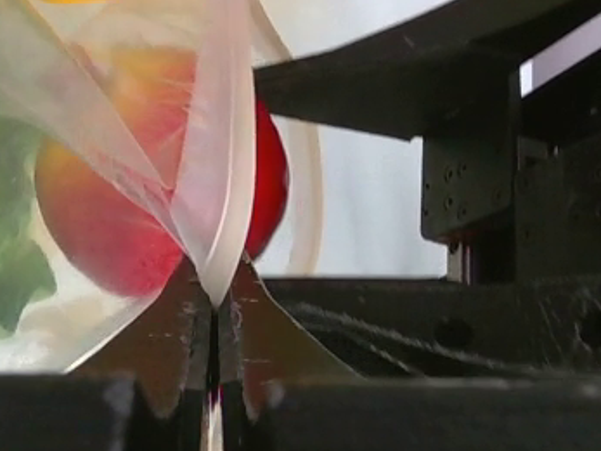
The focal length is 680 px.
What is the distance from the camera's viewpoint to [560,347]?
6.18 inches

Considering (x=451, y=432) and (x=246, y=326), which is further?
(x=246, y=326)

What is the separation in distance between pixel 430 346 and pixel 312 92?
0.089 metres

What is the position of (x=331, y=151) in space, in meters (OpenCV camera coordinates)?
(0.023, -0.061, 0.551)

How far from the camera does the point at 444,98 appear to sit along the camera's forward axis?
22.7 centimetres

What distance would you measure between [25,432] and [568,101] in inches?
7.81

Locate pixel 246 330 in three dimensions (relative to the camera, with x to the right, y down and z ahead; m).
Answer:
(-0.008, 0.014, 0.096)

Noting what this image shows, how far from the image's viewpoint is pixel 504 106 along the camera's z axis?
216mm

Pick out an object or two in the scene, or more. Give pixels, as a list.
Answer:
- zip-top bag [213,49]

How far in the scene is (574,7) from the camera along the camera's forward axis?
0.179 meters

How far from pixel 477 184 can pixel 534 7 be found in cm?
5.8

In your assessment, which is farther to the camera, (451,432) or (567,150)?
(567,150)

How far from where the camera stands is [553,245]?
7.33 inches

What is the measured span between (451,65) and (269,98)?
58 mm

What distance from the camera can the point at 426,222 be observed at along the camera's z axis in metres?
0.240

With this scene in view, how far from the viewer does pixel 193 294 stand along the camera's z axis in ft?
0.367

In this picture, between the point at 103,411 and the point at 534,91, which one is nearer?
the point at 103,411

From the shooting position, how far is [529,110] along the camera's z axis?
8.59 inches
